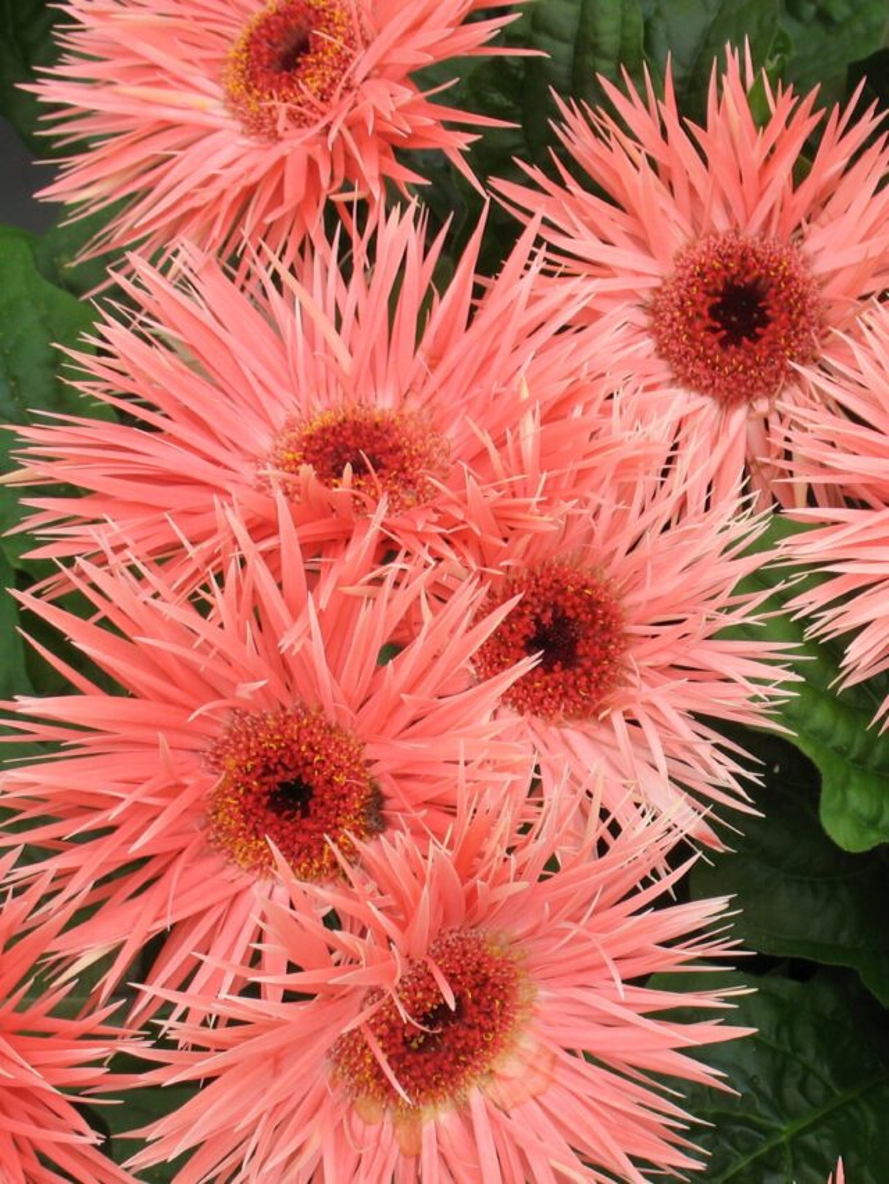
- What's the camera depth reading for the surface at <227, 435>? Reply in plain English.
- Estimated at 340 millimeters.
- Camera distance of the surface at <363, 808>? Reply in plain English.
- The depth is 308 millimeters.
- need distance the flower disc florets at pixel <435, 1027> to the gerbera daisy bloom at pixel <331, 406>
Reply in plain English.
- The distance is about 101 millimeters.
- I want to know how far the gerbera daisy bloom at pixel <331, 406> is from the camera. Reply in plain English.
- I'd estimate 350 millimeters.
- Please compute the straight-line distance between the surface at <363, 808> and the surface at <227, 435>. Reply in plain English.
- Straight line: 67 millimeters.
